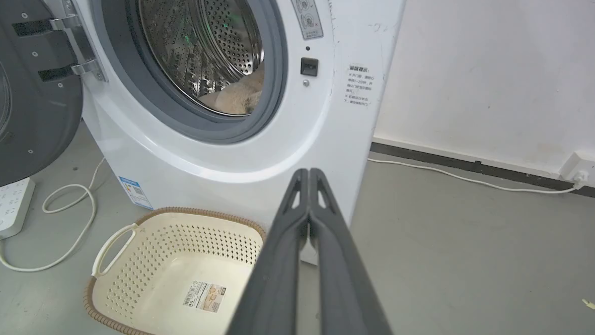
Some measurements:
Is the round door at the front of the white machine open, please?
Yes, the round door is open.
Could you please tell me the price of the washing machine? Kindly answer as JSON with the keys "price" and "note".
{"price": null, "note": "The price of the washing machine can't be told from the photo."}
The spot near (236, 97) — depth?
Approximately 548 mm.
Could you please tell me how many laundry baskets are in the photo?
One laundry basket.
